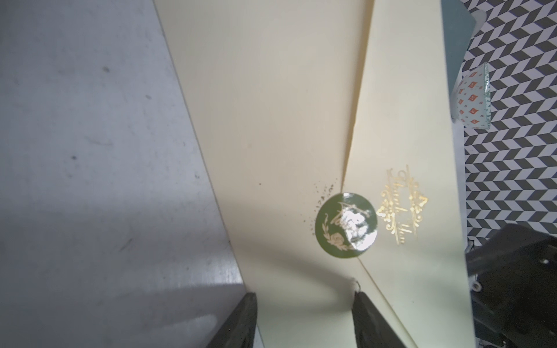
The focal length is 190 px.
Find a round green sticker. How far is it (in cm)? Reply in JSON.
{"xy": [347, 218], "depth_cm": 9.4}
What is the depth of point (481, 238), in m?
0.56
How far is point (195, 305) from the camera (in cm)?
8.2
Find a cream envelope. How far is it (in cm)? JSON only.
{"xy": [269, 59], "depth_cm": 8.2}
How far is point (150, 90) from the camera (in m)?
0.07
